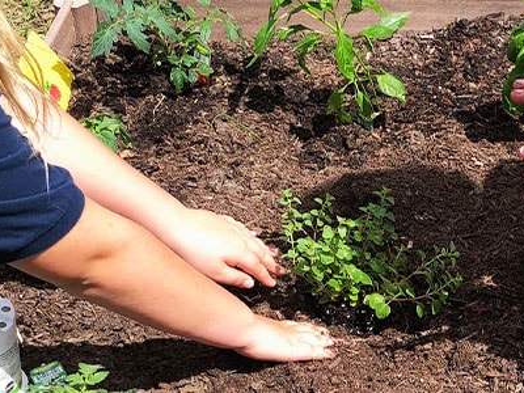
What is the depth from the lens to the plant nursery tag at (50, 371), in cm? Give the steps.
Opposite edges: (29, 381), (65, 370)
True size across the view ≈ 8.6 cm
Size in the image = √((65 − 29)² + (381 − 370)²) = 38 px
Focal length ≈ 960 px
Depth = focal length × true size ÷ size in the image = 960 × 8.6 ÷ 38 = 217.3 cm
